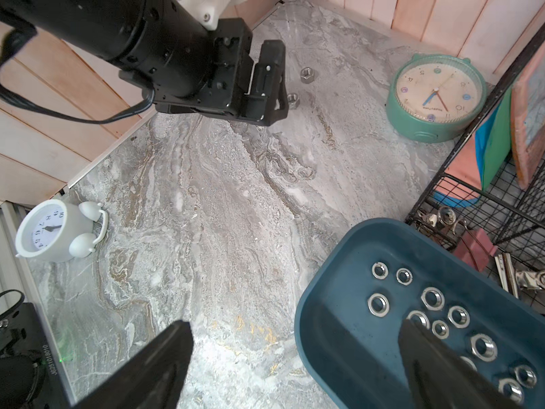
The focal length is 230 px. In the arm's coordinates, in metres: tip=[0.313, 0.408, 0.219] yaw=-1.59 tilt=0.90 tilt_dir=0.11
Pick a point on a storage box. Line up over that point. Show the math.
Storage box: at (337, 372)
Where the gripper would land: (325, 320)
Offset right in the picture ~ 0.012 m
Offset up in the picture ~ -0.047 m
Picture right, in the arm's axes = (cos(yaw), sin(yaw)) = (cos(-1.59), sin(-1.59)) = (-0.019, -1.000)
Picture up, in the arm's axes = (-sin(yaw), cos(yaw)) = (1.000, -0.019)
Move = offset right * picture right + offset up * picture up = 0.012 * (-0.019, -1.000) + (-0.047) * (1.000, -0.019) = (-0.047, -0.011) m
Goal = tip + move = (0.313, 0.408) + (-0.047, -0.011) = (0.266, 0.397) m
Distance to move = sqrt((-0.047)**2 + (-0.011)**2) = 0.048 m
Already lined up (within 0.02 m)? 0.048 >= 0.02, so no
